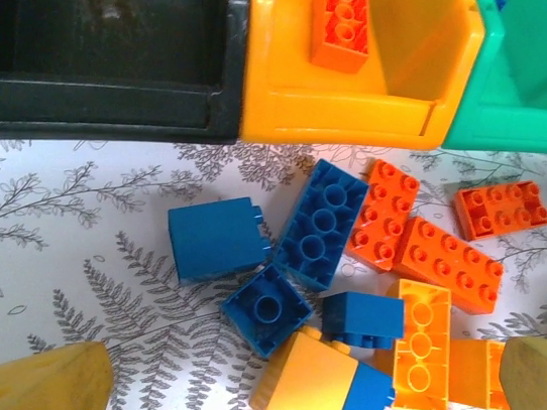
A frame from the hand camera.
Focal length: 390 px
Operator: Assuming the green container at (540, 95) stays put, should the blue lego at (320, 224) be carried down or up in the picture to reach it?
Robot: Up.
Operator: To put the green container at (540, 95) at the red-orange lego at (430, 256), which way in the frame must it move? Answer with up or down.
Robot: Down.
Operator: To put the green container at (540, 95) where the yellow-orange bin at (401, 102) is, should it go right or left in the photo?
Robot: Left.
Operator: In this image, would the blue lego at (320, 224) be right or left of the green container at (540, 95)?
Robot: Left.
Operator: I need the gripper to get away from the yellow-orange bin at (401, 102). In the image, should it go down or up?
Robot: Down.
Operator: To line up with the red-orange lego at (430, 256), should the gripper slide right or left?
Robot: Right.
